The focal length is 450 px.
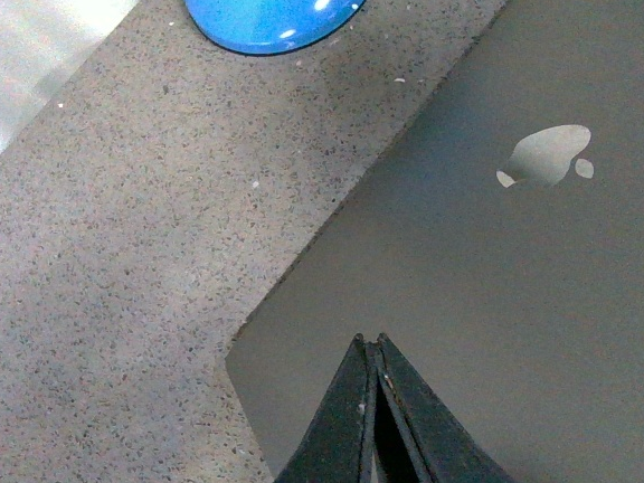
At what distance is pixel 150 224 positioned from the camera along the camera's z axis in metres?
0.28

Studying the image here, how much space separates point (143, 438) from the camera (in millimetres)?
231

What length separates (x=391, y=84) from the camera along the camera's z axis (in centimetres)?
27.1

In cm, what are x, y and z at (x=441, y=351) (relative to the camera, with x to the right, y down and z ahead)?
(5.7, 5.2, 21.0)

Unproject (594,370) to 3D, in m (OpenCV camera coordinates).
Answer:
(0.120, 0.057, 0.193)

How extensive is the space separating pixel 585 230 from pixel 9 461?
0.33 metres

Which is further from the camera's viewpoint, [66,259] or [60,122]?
[60,122]

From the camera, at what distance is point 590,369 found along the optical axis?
0.634 feet

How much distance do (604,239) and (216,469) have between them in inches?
8.65

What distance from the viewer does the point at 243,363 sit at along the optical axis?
0.23 metres

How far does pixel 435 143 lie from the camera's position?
0.25m

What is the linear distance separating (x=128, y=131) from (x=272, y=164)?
0.359ft

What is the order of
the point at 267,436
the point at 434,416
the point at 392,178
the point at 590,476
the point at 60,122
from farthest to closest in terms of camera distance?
the point at 60,122, the point at 392,178, the point at 267,436, the point at 590,476, the point at 434,416

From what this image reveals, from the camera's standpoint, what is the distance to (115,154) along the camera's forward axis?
29.8 cm

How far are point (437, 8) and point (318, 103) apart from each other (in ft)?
0.31

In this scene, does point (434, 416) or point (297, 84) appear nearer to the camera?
point (434, 416)

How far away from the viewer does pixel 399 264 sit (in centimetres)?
23.1

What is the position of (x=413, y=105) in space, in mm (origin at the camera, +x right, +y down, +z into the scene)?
(53, -79, 263)

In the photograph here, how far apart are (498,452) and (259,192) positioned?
0.599ft

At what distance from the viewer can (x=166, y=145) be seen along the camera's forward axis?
0.29m

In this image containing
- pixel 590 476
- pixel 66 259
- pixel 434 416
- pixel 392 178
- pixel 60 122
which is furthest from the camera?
pixel 60 122

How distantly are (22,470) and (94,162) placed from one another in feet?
0.62

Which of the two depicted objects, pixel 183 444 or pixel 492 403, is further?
pixel 183 444
